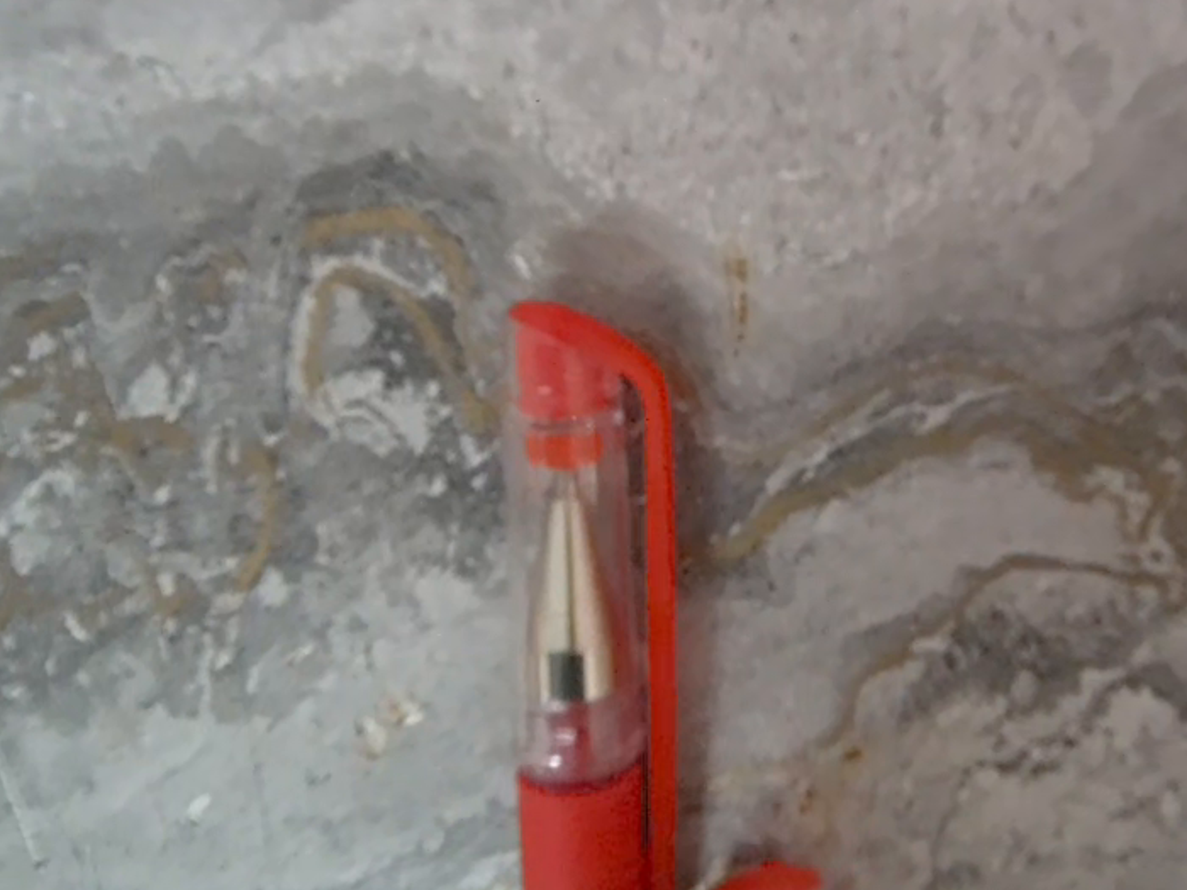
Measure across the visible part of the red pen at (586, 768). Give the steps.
Actual size ≈ 1.3 cm
Edges: (519, 770), (675, 767)
Apparent size = √((675 − 519)² + (770 − 767)²) = 156 px
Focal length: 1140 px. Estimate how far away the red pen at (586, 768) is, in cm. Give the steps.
Depth = focal length × actual size ÷ apparent size = 1140 × 1.3 ÷ 156 = 9.5 cm
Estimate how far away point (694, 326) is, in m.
0.095
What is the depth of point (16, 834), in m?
0.117
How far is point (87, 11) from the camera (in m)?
0.104
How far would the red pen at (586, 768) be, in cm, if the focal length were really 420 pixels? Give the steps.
Depth = focal length × actual size ÷ apparent size = 420 × 1.3 ÷ 156 = 3.5 cm
